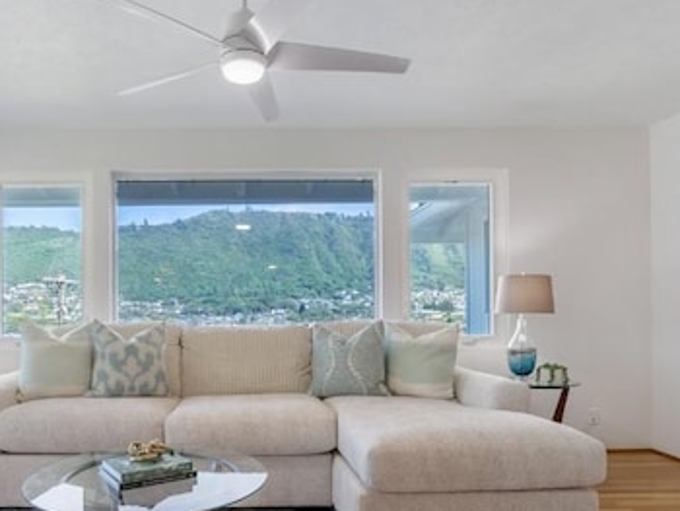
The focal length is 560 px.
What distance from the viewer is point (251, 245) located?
14.1ft

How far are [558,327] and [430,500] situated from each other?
2.49 meters

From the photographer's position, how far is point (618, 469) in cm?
390

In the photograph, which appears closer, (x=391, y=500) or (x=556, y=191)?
(x=391, y=500)

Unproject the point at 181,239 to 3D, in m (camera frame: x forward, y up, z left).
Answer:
(4.20, 0.11, 1.23)

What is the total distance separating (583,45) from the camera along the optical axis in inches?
127

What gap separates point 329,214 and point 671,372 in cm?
267

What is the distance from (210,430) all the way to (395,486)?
1.00 metres

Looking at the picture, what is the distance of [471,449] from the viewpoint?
7.66 feet

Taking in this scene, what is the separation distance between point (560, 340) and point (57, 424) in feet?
11.6

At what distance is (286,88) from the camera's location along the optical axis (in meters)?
3.51

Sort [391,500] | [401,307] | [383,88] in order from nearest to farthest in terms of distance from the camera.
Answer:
[391,500] → [383,88] → [401,307]

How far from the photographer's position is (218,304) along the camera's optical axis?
13.8 feet

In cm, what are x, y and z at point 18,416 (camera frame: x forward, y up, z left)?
(263, -84, 169)

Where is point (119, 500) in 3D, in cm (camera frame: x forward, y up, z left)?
(167, -80, 72)

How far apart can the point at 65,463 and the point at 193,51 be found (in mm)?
2107

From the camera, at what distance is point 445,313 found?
14.6 ft

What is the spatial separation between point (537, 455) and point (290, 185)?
8.88 feet

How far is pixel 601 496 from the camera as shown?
3320mm

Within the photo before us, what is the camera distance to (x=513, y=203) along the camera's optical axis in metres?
4.50

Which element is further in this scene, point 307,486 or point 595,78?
point 595,78

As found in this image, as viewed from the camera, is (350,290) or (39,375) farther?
(350,290)

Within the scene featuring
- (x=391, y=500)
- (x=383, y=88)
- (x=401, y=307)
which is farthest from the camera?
(x=401, y=307)
